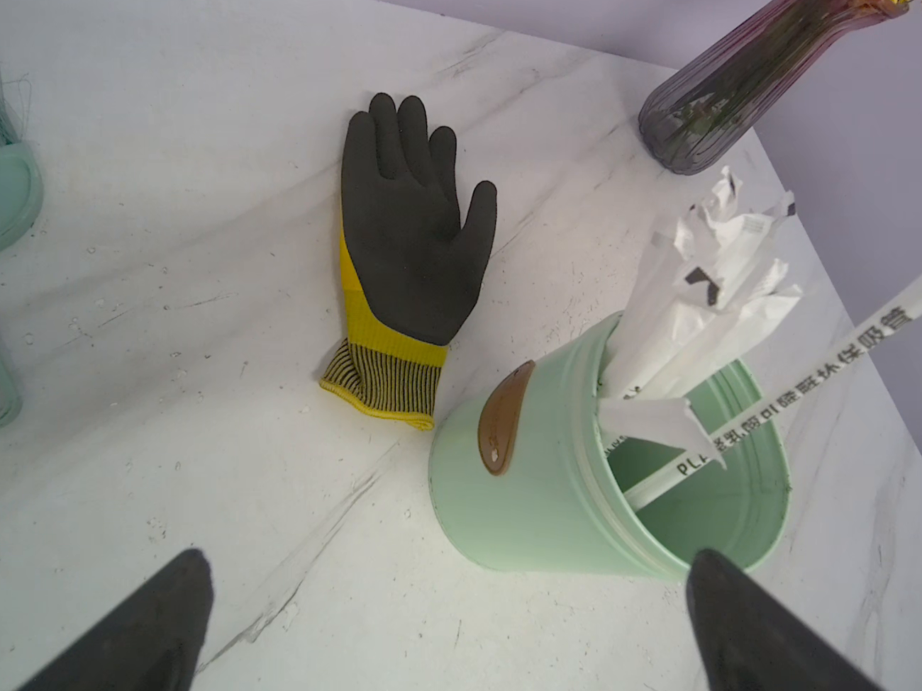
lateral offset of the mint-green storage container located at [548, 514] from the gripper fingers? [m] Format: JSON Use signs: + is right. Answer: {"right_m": 0.040}
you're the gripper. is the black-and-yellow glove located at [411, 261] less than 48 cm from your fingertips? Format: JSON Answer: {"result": true}
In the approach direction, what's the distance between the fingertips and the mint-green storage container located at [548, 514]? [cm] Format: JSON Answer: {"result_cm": 8.1}
